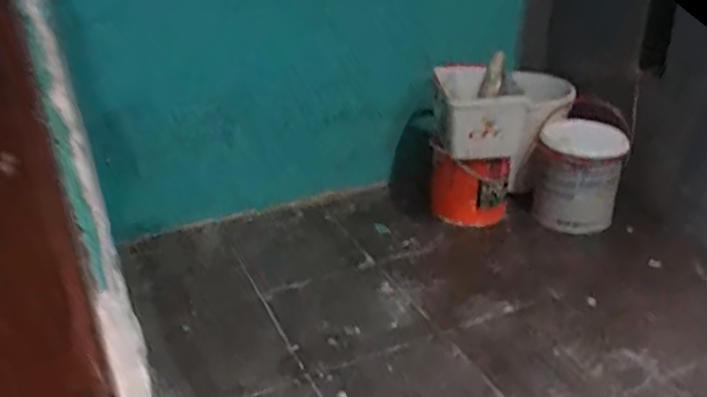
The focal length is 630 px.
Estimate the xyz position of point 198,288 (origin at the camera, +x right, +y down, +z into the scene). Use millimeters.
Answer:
(-297, 172, 1207)

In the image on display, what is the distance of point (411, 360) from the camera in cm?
100.6

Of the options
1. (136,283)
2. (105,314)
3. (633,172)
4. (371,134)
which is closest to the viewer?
(105,314)

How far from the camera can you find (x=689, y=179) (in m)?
1.27

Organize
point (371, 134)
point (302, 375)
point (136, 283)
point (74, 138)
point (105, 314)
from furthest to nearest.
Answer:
point (371, 134), point (136, 283), point (302, 375), point (105, 314), point (74, 138)

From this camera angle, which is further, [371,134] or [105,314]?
[371,134]

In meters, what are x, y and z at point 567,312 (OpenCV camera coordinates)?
(0.378, 0.202, 1.115)

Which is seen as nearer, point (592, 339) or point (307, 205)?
point (592, 339)

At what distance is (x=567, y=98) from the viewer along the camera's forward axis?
140.6 centimetres

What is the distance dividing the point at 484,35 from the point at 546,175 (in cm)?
49.9

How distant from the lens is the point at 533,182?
1408 mm

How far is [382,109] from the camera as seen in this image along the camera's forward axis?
1649 mm

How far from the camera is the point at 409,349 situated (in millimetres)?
1024

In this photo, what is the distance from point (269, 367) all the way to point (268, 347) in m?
0.03

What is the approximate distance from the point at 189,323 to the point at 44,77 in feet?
2.79

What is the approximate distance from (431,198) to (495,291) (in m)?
0.27

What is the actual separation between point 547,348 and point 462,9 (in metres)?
0.90

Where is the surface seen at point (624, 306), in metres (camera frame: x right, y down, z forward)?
(0.484, 0.192, 1.125)

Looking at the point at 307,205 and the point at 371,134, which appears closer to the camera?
the point at 307,205

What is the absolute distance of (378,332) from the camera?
108.4cm

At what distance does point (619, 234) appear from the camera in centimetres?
135.6

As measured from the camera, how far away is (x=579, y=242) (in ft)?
4.36

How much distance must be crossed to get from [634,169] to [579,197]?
14.7 cm
